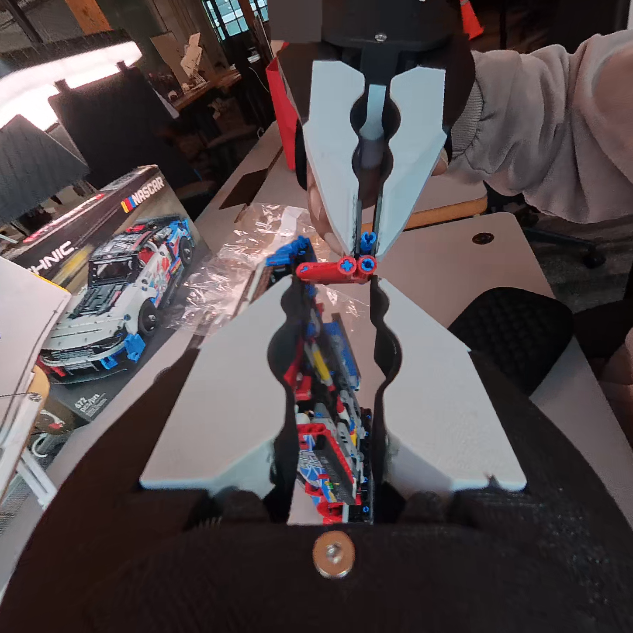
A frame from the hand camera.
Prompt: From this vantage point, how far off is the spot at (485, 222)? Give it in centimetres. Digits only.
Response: 63.1

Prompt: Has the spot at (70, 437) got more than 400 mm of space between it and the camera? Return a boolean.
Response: True

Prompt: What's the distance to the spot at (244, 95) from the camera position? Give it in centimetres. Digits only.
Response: 397.7

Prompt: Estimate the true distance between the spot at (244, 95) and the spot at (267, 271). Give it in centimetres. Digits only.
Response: 454.7

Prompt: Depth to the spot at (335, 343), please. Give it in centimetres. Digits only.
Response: 30.1

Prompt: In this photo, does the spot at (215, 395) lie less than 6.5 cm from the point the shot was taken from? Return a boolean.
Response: False

